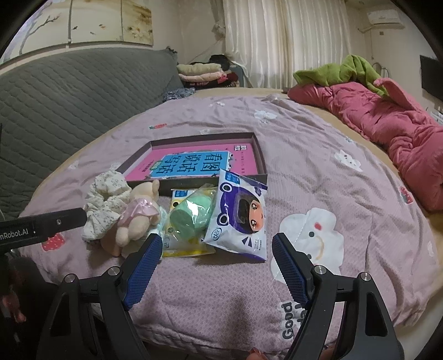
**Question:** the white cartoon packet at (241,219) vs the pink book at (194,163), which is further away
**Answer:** pink book

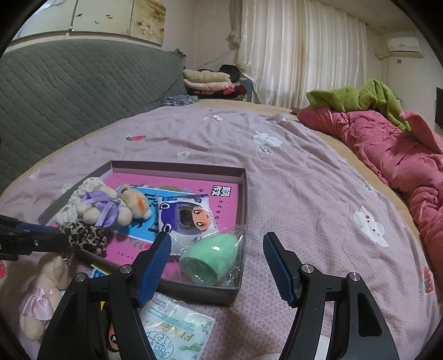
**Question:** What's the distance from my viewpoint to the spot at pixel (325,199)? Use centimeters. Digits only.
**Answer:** 26.9

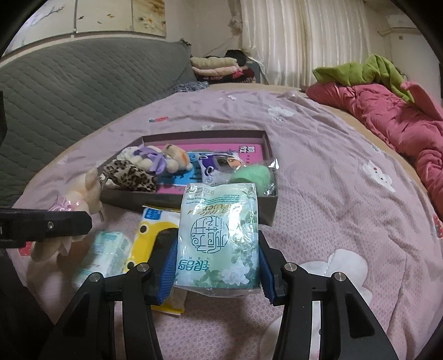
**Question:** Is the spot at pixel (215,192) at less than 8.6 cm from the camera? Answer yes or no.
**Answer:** no

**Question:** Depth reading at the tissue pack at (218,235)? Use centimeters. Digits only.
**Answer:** 10.3

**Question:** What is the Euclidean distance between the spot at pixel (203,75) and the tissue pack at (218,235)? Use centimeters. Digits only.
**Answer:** 200.0

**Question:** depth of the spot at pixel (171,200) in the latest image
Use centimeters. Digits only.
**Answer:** 18.0

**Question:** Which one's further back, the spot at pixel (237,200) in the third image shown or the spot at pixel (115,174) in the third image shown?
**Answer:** spot at pixel (115,174) in the third image shown

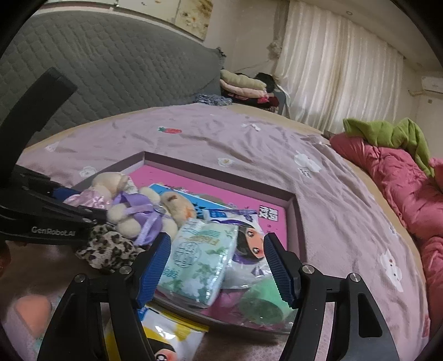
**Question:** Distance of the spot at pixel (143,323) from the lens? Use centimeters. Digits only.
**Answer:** 9.0

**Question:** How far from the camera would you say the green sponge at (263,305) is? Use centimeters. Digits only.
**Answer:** 10.1

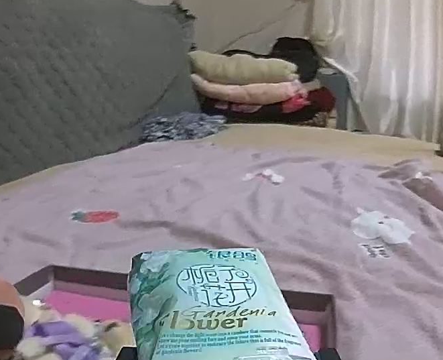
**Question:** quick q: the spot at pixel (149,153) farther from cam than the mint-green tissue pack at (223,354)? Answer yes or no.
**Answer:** yes

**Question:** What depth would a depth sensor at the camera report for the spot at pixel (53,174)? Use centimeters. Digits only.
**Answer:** 86.8

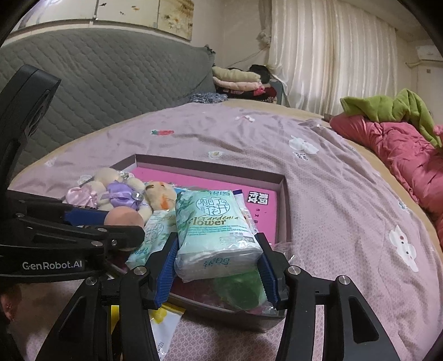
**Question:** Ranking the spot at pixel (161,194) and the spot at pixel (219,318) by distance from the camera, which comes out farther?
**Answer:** spot at pixel (161,194)

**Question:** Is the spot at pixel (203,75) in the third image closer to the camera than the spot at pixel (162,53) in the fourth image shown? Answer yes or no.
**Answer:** no

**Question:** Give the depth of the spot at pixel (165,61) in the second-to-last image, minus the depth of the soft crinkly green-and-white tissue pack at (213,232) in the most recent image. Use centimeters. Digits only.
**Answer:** 161.2

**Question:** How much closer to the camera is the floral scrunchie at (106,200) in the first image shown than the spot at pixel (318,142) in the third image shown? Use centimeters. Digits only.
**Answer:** 12.2

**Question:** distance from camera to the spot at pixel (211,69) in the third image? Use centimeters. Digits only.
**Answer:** 153.8

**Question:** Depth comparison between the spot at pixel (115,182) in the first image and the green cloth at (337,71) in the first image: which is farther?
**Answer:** green cloth at (337,71) in the first image

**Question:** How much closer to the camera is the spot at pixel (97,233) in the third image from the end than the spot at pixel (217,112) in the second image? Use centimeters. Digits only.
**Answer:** 68.5

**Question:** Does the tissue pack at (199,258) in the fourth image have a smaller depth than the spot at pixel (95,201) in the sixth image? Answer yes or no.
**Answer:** yes

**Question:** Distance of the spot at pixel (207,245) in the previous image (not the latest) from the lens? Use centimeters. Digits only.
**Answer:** 51.6

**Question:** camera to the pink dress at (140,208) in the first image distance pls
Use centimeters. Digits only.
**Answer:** 18.3

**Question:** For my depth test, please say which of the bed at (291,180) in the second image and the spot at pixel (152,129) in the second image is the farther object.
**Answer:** spot at pixel (152,129) in the second image

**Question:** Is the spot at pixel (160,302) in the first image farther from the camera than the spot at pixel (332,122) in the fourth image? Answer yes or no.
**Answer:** no

